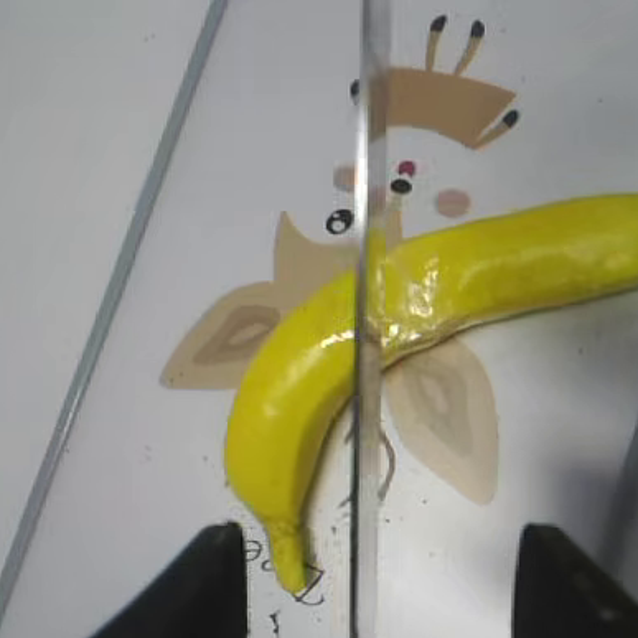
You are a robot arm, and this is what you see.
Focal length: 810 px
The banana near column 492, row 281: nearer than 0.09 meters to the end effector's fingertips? No.
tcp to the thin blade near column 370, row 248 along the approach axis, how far 18.0 centimeters.
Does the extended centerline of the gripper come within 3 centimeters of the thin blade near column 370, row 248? Yes.
